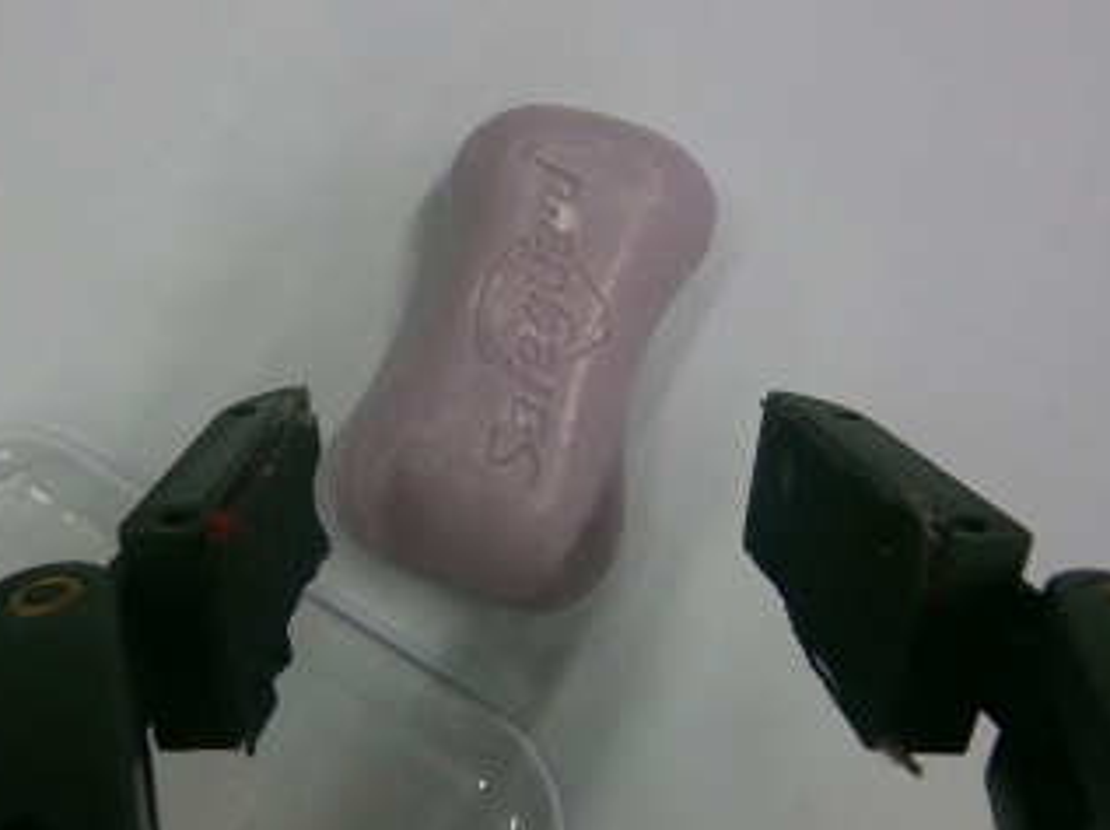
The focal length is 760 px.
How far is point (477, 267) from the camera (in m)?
0.131
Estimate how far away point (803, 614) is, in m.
0.088
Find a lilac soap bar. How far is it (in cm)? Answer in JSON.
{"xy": [477, 450], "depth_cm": 12.2}
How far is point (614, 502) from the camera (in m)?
0.128
